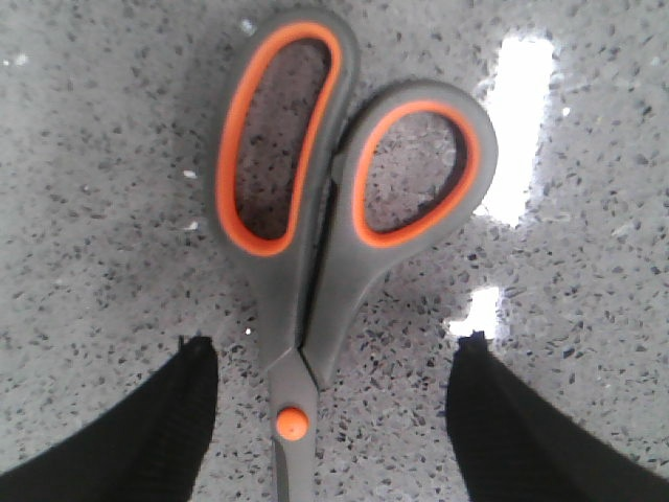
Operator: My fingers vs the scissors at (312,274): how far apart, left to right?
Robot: 0.6 cm to the left.
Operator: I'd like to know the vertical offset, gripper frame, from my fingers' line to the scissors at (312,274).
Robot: 0.6 cm up.
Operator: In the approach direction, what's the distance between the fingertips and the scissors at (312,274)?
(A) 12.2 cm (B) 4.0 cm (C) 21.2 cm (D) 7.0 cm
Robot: B
